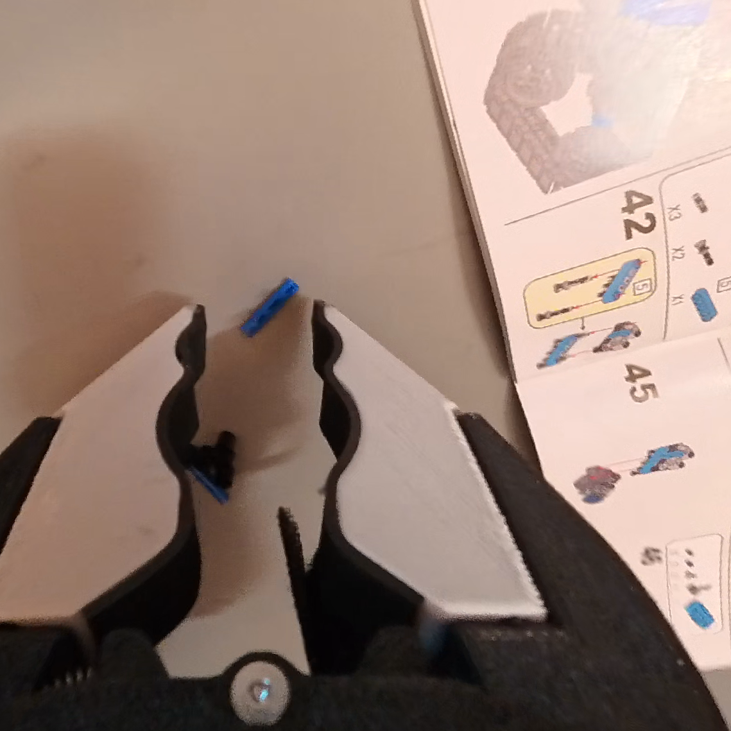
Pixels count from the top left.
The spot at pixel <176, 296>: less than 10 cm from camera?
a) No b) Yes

a

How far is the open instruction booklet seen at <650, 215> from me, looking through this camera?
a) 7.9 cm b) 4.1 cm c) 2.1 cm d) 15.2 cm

d

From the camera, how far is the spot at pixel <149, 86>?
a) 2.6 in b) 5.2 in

b

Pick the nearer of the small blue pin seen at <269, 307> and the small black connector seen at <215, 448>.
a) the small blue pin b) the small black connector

a

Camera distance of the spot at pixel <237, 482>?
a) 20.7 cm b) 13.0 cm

a

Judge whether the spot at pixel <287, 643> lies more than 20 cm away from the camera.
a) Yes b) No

a

